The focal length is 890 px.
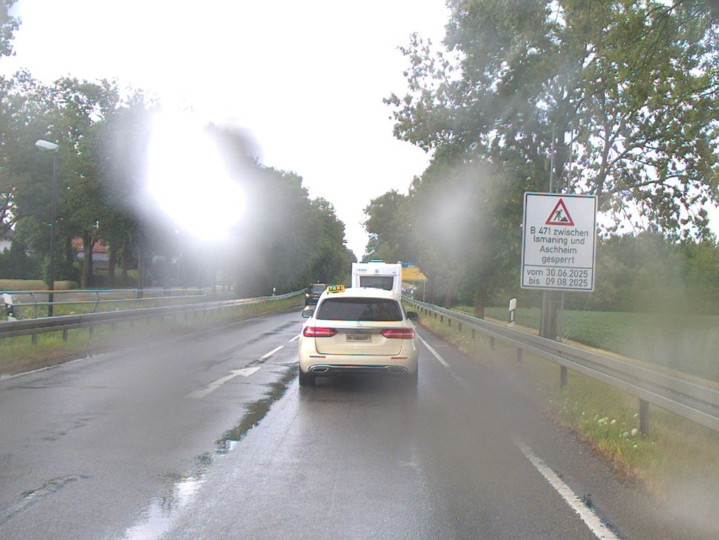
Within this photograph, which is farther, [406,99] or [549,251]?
[406,99]

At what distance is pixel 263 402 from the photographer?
12.1m

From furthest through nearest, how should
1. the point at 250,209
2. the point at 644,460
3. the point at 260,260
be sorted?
the point at 260,260
the point at 250,209
the point at 644,460

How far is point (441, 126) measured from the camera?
31.7 m

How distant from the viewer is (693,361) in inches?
1401

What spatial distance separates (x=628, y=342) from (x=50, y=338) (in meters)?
31.5

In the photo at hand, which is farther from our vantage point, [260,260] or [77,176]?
[260,260]

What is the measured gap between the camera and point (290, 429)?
9.59 metres

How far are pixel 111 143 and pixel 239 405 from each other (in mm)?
47385

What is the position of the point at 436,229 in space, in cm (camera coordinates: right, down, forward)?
(401, -203, 4624)

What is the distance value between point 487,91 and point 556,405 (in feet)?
60.5

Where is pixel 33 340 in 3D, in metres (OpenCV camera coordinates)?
(-7.09, 1.47, 19.67)

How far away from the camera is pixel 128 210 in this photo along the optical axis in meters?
54.0

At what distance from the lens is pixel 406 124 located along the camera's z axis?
97.3 feet

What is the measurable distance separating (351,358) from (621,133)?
1717 centimetres

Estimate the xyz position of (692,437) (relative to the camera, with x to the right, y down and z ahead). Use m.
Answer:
(3.73, 1.78, 9.82)

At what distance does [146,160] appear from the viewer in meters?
55.3

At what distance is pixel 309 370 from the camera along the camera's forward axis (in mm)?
12819

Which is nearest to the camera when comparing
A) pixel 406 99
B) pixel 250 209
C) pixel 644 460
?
pixel 644 460

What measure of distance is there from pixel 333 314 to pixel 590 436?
4789mm

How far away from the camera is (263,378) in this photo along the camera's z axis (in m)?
14.8

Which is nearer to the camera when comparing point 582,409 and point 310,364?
point 582,409

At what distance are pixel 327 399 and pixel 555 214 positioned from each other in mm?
13250
